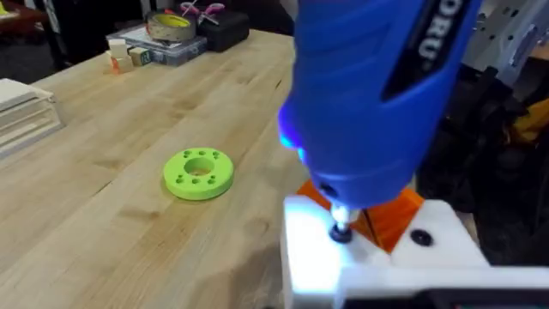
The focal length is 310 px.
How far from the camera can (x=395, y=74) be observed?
10.1cm

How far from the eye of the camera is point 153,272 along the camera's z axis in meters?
0.304

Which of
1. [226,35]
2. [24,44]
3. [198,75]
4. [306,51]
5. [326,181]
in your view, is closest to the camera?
[306,51]

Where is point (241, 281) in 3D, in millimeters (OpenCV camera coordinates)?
(-30, 121, 304)

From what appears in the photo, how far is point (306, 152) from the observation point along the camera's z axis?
12.4 centimetres

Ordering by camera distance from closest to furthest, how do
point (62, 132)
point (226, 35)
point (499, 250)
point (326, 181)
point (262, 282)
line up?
point (326, 181) → point (262, 282) → point (62, 132) → point (226, 35) → point (499, 250)

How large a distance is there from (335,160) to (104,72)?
67.4 cm

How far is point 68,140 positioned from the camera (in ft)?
1.507

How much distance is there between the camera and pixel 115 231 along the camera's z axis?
33.9cm

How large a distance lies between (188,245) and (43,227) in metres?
0.159

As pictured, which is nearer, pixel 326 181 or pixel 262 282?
pixel 326 181

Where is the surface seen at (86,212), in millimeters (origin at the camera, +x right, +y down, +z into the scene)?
(-212, 62, 356)

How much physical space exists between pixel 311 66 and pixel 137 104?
1.698 ft

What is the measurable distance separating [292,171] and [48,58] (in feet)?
10.412

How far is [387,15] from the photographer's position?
96mm

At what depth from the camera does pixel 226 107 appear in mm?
570

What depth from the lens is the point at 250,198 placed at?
15.47 inches

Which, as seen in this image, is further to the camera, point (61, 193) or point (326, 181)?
point (61, 193)

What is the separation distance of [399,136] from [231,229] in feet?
0.898

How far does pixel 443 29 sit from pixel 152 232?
329mm

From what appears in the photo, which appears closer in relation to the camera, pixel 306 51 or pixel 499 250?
pixel 306 51

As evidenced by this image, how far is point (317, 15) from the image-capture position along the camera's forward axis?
102 millimetres

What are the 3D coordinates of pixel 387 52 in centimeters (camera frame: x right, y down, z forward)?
(3.6, -3.3, 9.8)
